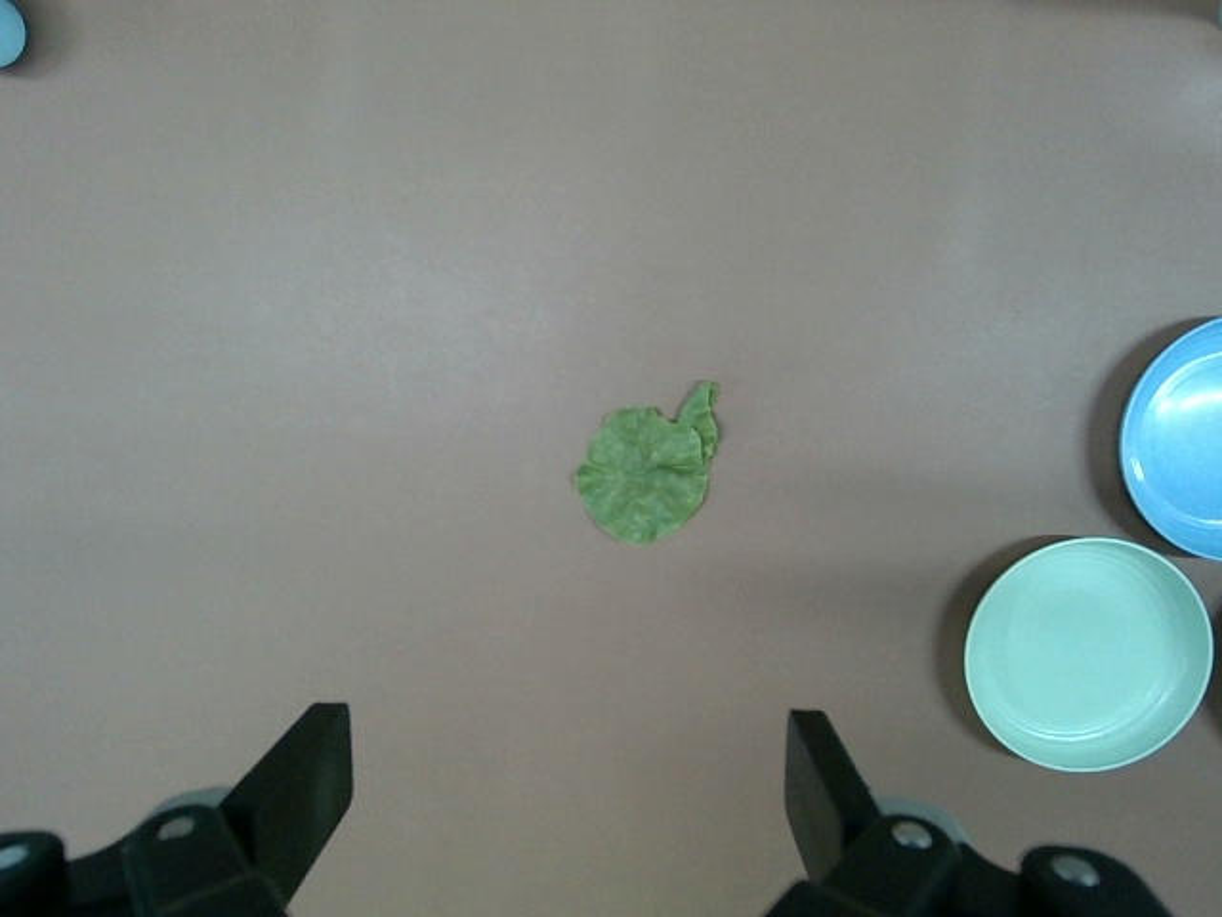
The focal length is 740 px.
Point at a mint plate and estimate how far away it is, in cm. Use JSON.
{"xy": [1089, 654], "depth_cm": 61.6}
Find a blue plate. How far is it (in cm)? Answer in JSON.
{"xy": [1182, 440], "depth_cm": 59.4}
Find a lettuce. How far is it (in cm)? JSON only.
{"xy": [644, 474], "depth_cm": 61.7}
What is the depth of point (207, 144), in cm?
61.0
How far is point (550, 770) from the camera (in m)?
0.653
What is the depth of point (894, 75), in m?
0.584
